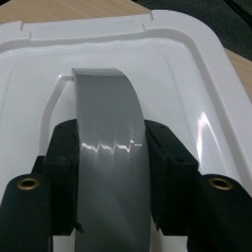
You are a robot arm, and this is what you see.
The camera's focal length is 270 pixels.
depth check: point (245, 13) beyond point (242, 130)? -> Yes
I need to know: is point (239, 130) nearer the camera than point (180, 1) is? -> Yes
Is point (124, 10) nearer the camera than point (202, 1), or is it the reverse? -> Point (124, 10)
